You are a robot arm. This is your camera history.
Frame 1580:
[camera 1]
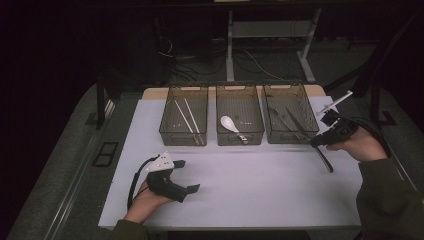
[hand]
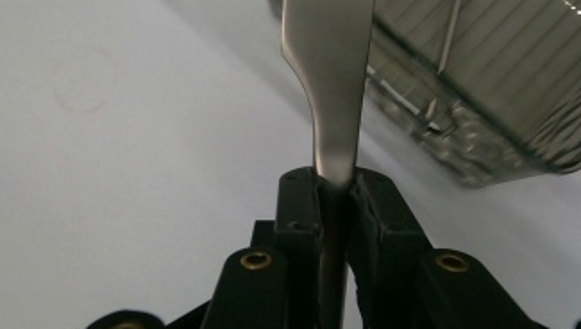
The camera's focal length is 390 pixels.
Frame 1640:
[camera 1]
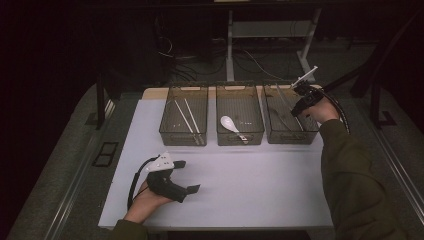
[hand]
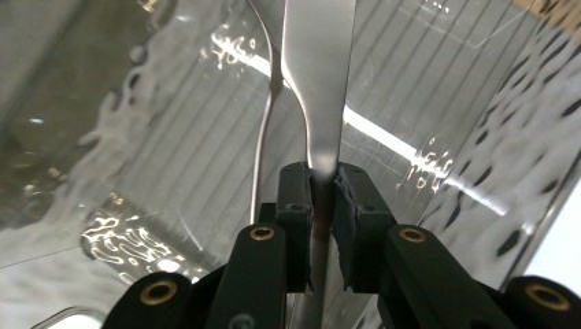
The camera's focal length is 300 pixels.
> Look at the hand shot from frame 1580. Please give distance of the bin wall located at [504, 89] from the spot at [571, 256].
8.6 cm
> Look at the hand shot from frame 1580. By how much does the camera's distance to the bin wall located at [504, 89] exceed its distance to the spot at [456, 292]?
13.6 cm
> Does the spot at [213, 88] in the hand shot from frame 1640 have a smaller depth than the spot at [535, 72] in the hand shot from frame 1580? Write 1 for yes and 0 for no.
1
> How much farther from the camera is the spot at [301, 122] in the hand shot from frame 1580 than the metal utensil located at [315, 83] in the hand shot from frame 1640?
12.0 cm
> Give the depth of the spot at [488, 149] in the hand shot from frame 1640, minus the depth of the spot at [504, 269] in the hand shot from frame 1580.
-4.8 cm
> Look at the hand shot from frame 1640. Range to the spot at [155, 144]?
16.2 cm
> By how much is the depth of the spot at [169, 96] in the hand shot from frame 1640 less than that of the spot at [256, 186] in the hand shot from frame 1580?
4.1 cm
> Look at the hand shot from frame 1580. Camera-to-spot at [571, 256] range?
18.0 cm
